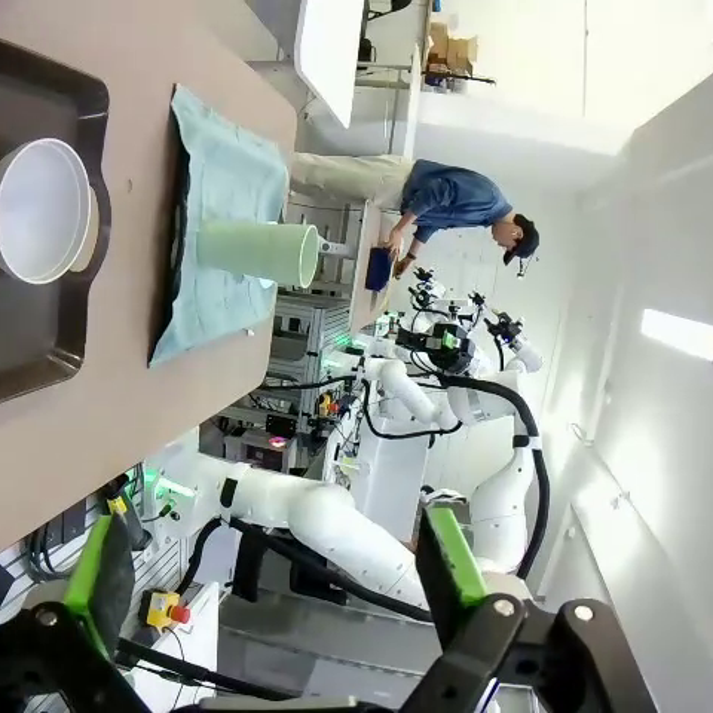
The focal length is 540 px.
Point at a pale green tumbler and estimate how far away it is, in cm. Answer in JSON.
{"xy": [274, 251], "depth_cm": 69.4}
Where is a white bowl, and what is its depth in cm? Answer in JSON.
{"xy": [43, 192], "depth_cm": 39.9}
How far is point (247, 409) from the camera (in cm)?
262.2
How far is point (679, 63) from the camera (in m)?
3.205
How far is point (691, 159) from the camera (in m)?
2.854
